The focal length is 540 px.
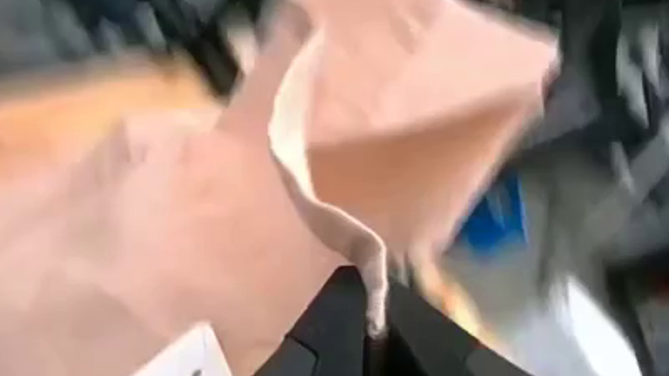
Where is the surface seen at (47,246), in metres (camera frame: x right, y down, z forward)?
(-0.240, 0.049, 0.436)

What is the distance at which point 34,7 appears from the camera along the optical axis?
1.721 meters

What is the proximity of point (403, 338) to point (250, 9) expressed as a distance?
0.684m

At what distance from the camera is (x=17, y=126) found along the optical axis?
48.6cm

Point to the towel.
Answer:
[392,94]

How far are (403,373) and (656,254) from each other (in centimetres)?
404.7

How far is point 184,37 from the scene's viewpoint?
28.63 inches

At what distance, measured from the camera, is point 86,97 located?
564 mm

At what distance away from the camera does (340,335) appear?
0.074 meters

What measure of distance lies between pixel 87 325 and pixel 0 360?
0.062 m

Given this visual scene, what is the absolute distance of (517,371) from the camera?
0.215 feet

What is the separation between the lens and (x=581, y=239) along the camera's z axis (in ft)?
11.885

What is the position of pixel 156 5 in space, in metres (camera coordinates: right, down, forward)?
(-0.247, -0.252, 0.736)

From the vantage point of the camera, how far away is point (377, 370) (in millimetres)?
86

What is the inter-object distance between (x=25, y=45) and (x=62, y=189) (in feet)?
4.614
